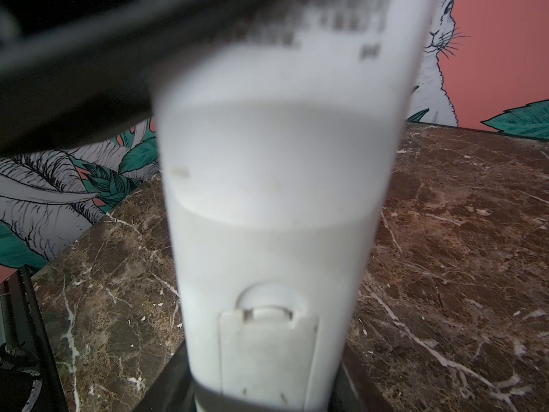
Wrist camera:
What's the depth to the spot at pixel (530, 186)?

35.1 cm

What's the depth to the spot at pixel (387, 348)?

26.4 cm

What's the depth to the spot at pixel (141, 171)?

64.3 cm

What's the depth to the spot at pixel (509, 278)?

28.4 cm

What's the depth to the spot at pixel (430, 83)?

47.2 cm

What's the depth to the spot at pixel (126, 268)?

42.3 cm

